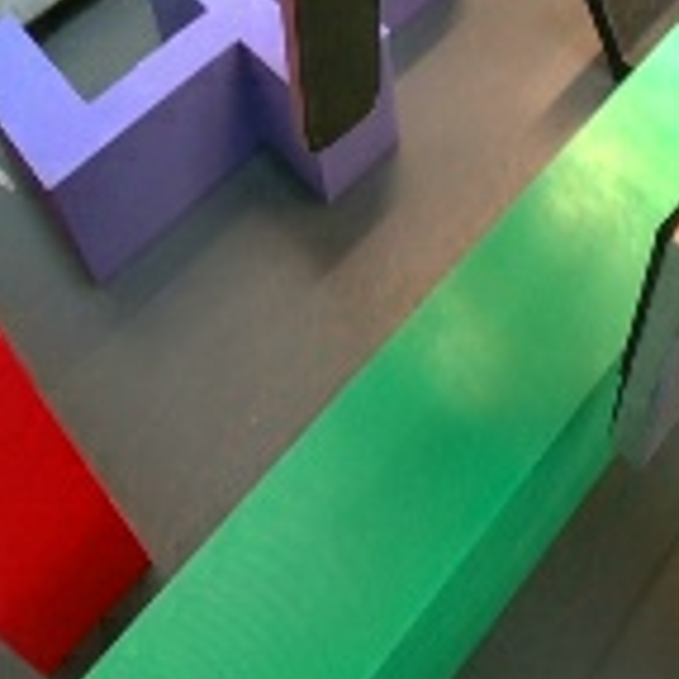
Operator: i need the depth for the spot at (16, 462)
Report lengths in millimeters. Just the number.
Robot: 145
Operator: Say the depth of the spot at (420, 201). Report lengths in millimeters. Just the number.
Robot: 224
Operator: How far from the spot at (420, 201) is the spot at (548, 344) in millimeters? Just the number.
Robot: 85
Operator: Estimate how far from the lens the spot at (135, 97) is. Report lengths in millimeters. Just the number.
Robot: 220
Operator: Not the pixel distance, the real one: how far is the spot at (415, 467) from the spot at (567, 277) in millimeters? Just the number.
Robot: 46
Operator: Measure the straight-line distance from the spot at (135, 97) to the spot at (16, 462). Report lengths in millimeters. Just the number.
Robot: 102
